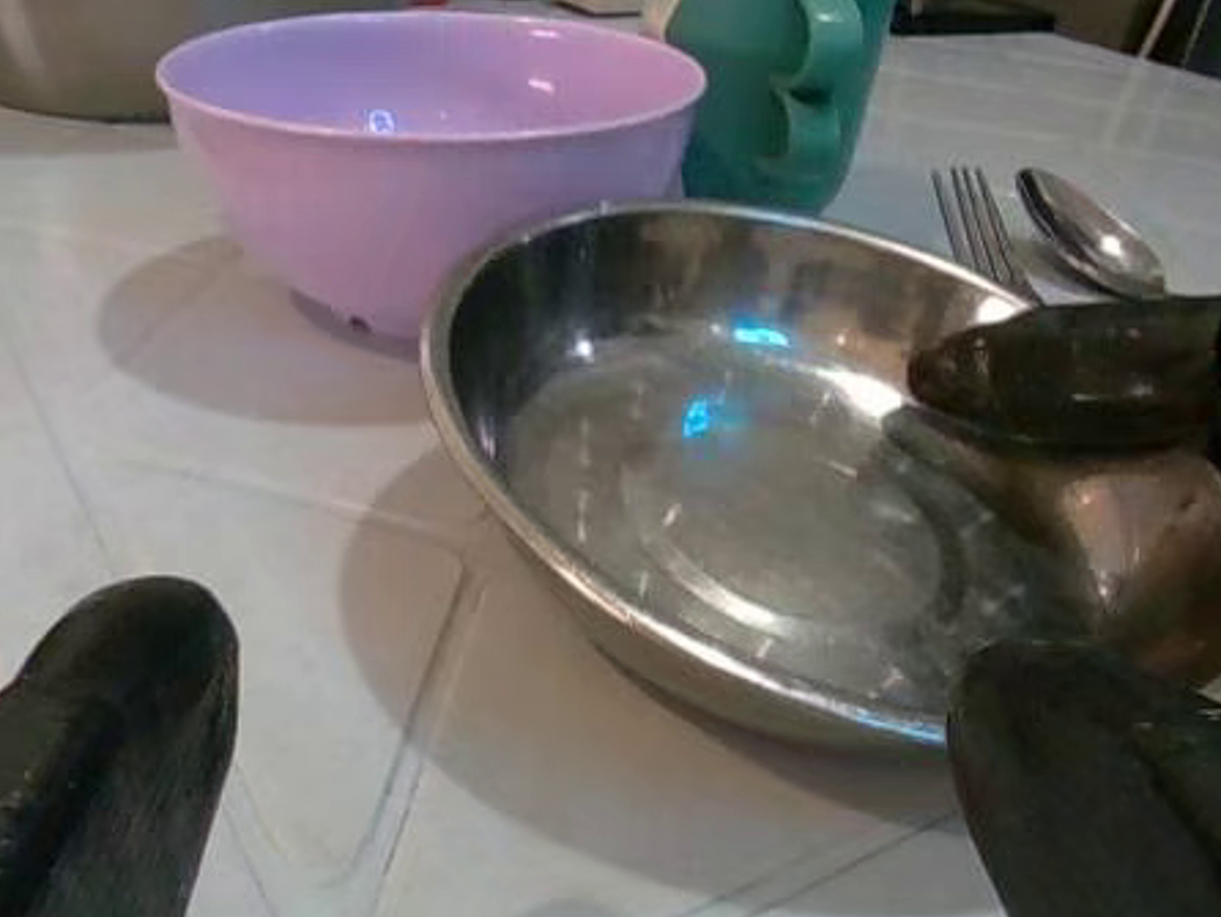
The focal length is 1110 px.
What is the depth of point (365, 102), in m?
0.346
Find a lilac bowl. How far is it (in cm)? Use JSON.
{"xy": [357, 97], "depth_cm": 34.5}
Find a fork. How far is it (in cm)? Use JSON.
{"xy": [978, 234], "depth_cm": 36.6}
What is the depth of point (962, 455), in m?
0.251
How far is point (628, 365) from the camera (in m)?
0.262
